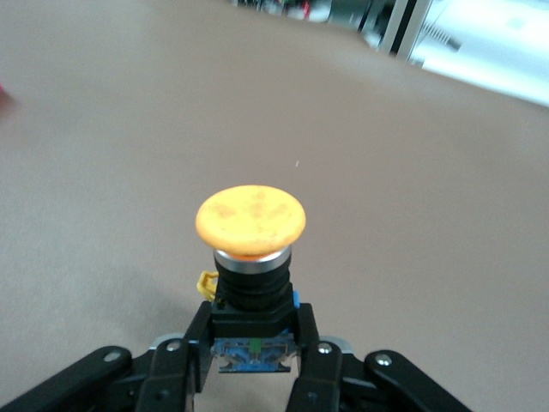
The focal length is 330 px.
Between the surface at column 201, row 122 and the surface at column 328, row 26, the one that lies farther from the camera is the surface at column 328, row 26.
The distance between the camera and the surface at column 264, row 248 comes out to 10 cm.
By my estimate, the surface at column 303, row 296 is 23 cm from the camera.
From the lens, the surface at column 319, row 200 is about 29 cm away.
Seen from the camera, the surface at column 112, row 384 lies at a depth of 10 cm.
The z-distance from the camera to the surface at column 154, row 243 is 25 cm.
The distance of the surface at column 264, row 248 from the surface at column 154, row 243 is about 17 cm.
